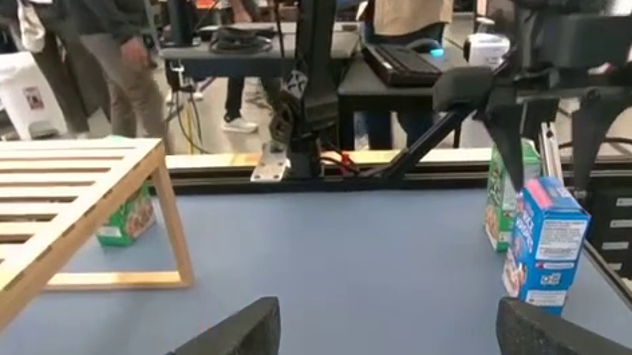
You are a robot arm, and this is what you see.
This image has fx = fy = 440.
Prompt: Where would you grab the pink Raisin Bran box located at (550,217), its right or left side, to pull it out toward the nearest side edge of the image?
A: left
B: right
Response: B: right

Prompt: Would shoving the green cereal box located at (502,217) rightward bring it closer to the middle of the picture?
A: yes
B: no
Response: B: no

